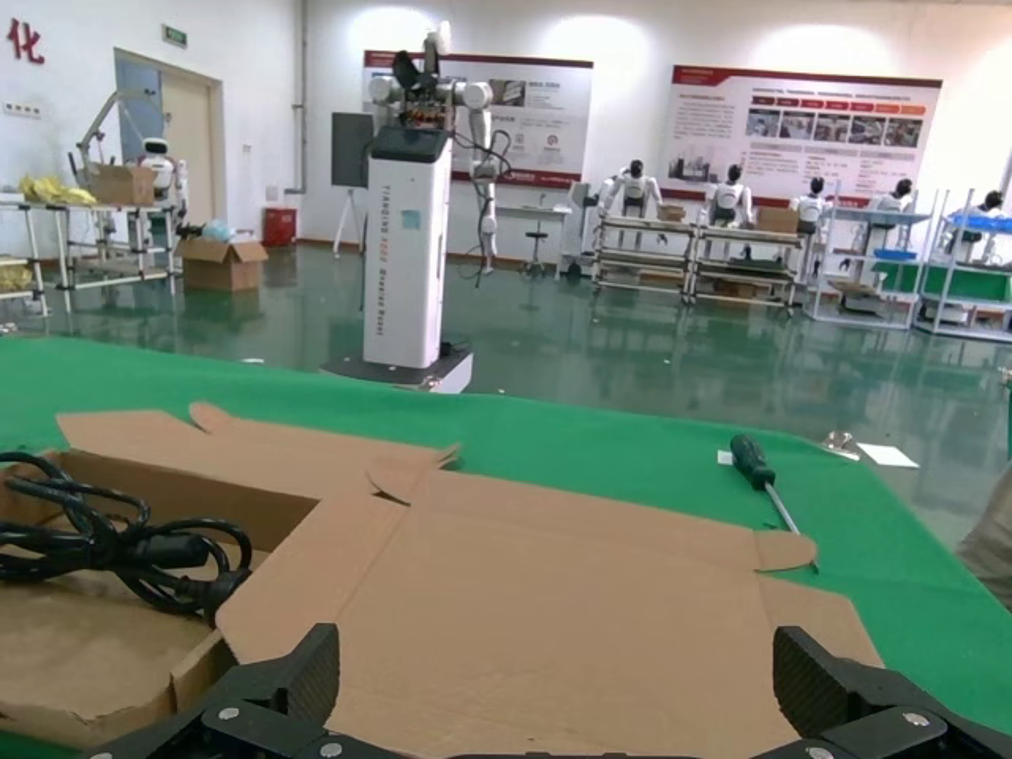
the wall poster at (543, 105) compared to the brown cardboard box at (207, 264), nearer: The brown cardboard box.
